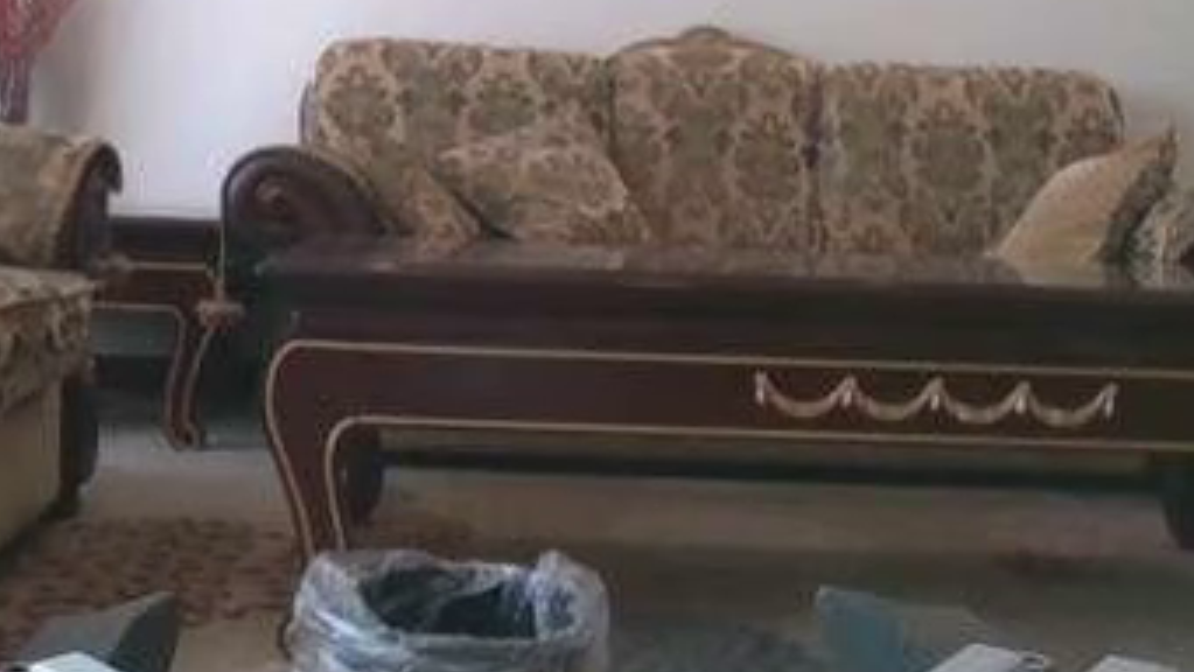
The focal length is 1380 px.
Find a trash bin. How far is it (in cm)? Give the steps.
Position in the image: (407, 642)
Opposite edges: (292, 642), (604, 642)
Apparent span = 604 − 292 = 312 px
Physical span ≈ 25.0 cm
Depth = focal length × physical span ÷ apparent span = 1380 × 25.0 ÷ 312 = 110.6 cm
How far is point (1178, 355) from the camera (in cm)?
169.5
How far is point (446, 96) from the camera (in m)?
3.44
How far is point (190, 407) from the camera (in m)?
2.99
